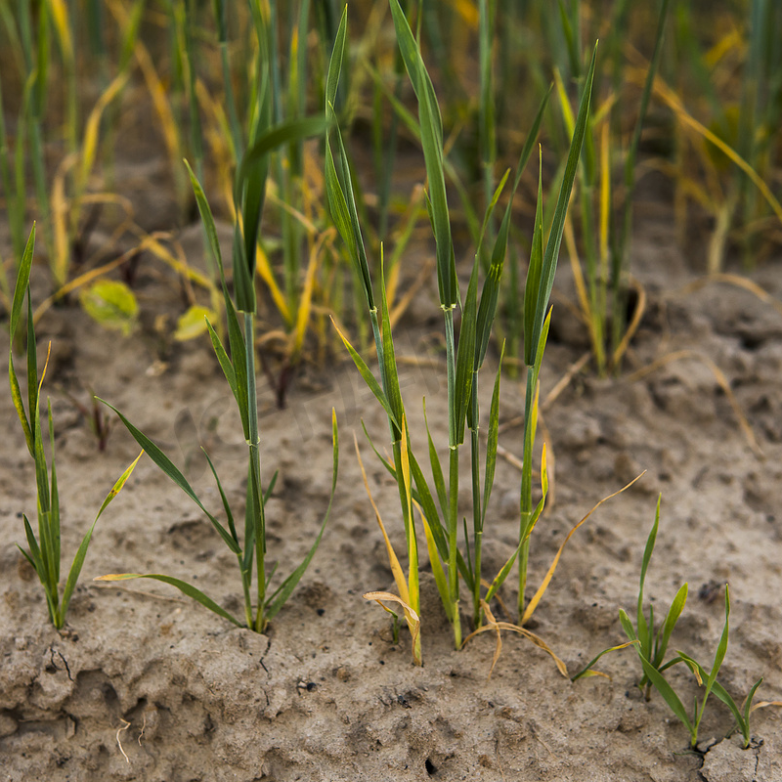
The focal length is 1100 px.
Width-wise, the clump of grass seen at column 245, row 366 comes in at 4.5 inches.
From the look of it, the clump of grass seen at column 245, row 366 is 22.6 inches from the camera.
The depth of the yellowing grass blade seen at column 559, row 553 is 24.4 inches.
The straight-line distance between the clump of grass seen at column 245, row 366 and the yellowing grass blade seen at column 559, row 553 is 8.2 inches.
At full length, the clump of grass seen at column 245, row 366 measures close to 12.3 inches.
